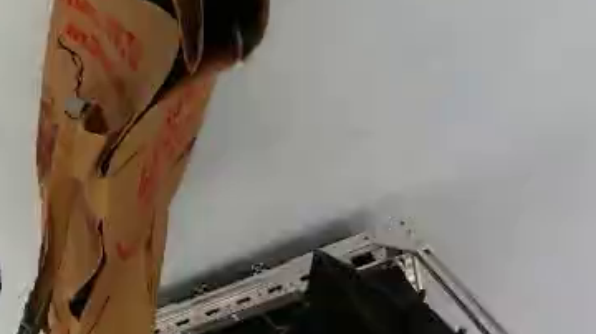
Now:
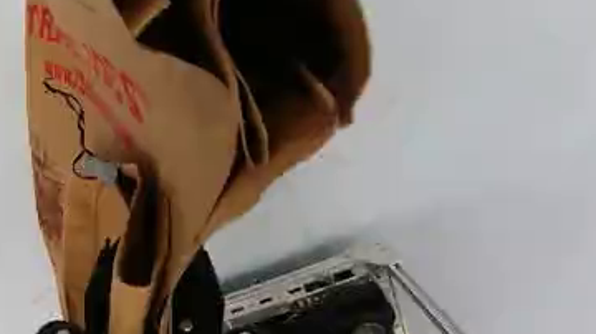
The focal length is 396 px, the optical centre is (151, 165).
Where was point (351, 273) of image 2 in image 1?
[372, 257]
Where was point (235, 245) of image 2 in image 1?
[236, 223]
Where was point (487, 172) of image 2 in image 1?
[527, 134]
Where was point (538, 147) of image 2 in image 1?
[587, 103]
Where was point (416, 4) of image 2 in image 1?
out of view
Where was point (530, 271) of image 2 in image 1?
[555, 235]
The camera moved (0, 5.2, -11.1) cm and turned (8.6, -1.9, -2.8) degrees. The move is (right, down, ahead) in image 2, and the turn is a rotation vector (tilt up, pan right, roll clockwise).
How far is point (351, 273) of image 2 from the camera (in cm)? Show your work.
In image 1: (372, 257)
Lens distortion: small
Corrected for the turn = (372, 257) rotated by (-8.6, 1.9, 2.8) degrees = (395, 337)
Shift in y = 337 - 273 = 64 px
Pixels from centre = 337 - 165 = 172 px
Depth = (focal length · move down - pixels from centre · move ahead) / shift = (396 · 5.2 - 172 · (-11.1)) / 64 = (2059.2 - (-1909.2)) / 64 = 3968.4 / 64 = 62.0 cm
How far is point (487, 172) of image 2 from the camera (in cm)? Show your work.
In image 1: (527, 134)
Lens distortion: too large to triangulate
Depth by eye ≈ 64.3 cm
